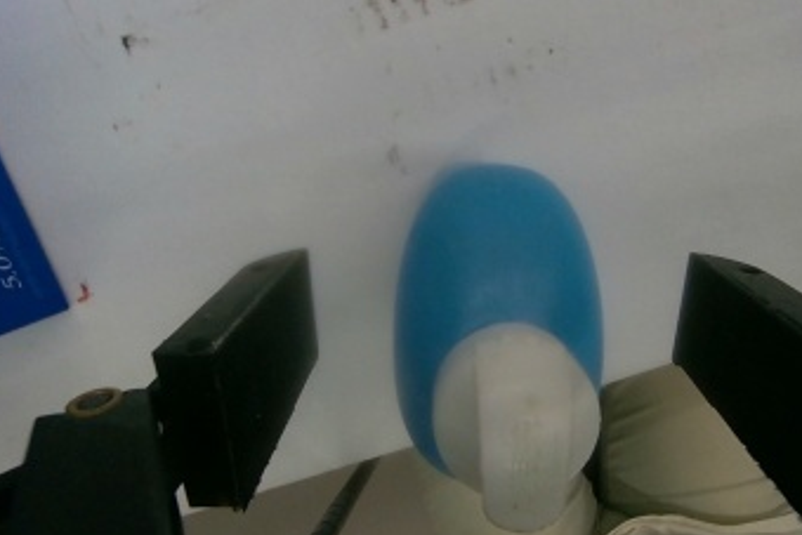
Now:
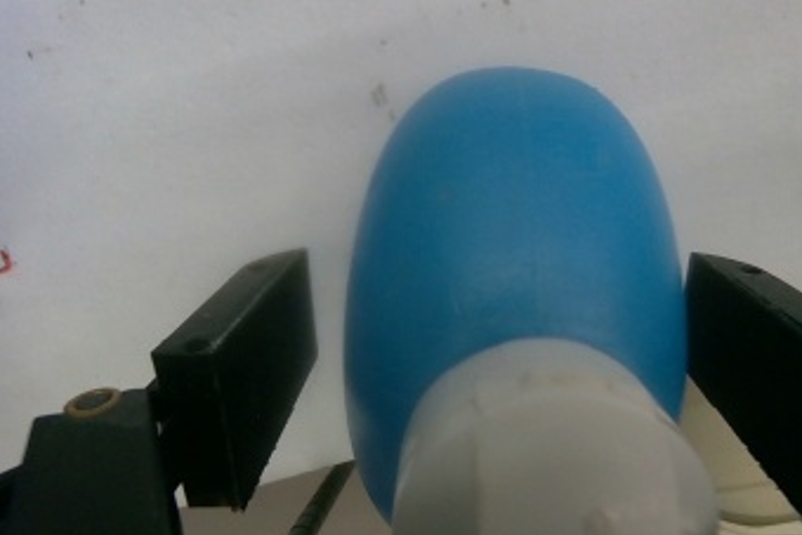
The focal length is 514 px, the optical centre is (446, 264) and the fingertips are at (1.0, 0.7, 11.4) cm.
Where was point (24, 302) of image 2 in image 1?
[98, 326]
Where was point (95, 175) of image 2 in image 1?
[161, 220]
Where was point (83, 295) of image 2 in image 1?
[147, 320]
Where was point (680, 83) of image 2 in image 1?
[634, 141]
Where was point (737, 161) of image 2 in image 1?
[682, 200]
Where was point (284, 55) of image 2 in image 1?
[316, 124]
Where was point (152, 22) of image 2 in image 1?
[213, 100]
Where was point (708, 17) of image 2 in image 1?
[655, 90]
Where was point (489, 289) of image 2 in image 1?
[482, 297]
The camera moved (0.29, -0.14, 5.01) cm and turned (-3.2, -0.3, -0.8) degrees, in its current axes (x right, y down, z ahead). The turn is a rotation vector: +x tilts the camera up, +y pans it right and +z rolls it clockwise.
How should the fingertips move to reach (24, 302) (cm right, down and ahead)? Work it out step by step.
Same point in image 1: (98, 326)
Lens distortion: small
With the camera's turn undone = (98, 326) rotated by (3.2, 0.3, 0.8) degrees = (103, 292)
Disparity in x = 103 - 24 = 79 px
Pixels from centre = 103 - 446 = -343 px
Depth = (focal length · move right - pixels from centre · move ahead) / disparity = (514 · 0.29 - (-343) · 5.01) / 79 = (149.06 - (-1718.43)) / 79 = 1867.49 / 79 = 23.6 cm
Right of the camera ≈ -19.6 cm
Down from the camera ≈ 1.8 cm
Offset = (right, down, depth) - fingertips = (-19.6, 1.8, 23.6) - (1.0, 0.7, 11.4) = (-20.6, 1.1, 12.2) cm
Between the fingers? no
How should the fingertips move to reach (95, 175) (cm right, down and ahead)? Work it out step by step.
Same point in image 1: (161, 220)
Lens distortion: small
With the camera's turn undone = (161, 220) rotated by (3.2, 0.3, 0.8) degrees = (163, 187)
Disparity in x = 163 - 95 = 68 px
Pixels from centre = 163 - 446 = -283 px
Depth = (focal length · move right - pixels from centre · move ahead) / disparity = (514 · 0.29 - (-283) · 5.01) / 68 = (149.06 - (-1417.83)) / 68 = 1566.89 / 68 = 23.0 cm
Right of the camera = (x - centre x) · depth / focal length = (95 - 446) · 23.0 / 514 = -15.7 cm
Down from the camera = (y - centre y) · depth / focal length = (175 - 264) · 23.0 / 514 = -4.0 cm
Offset = (right, down, depth) - fingertips = (-15.7, -4.0, 23.0) - (1.0, 0.7, 11.4) = (-16.7, -4.7, 11.6) cm
Between the fingers? no
